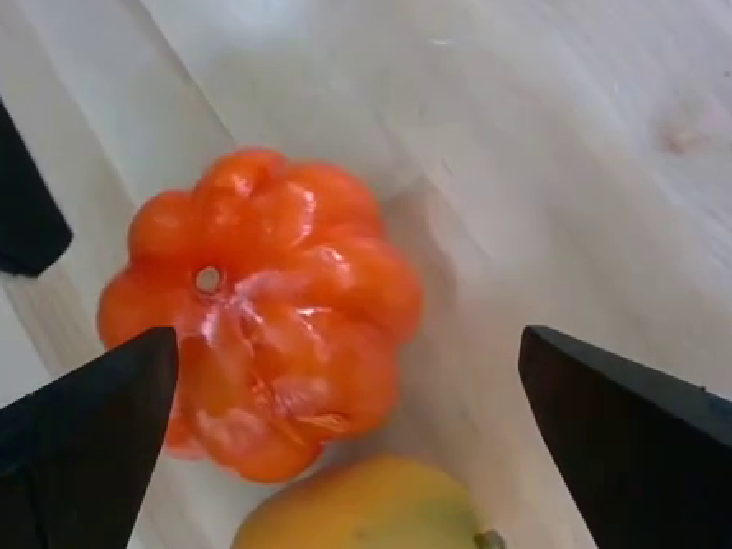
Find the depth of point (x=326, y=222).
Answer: 4.6 in.
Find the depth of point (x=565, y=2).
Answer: 5.8 in.
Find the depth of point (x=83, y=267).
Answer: 7.9 in.
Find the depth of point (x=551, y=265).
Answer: 5.9 in.
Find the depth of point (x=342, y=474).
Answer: 5.3 in.
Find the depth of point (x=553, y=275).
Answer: 5.9 in.
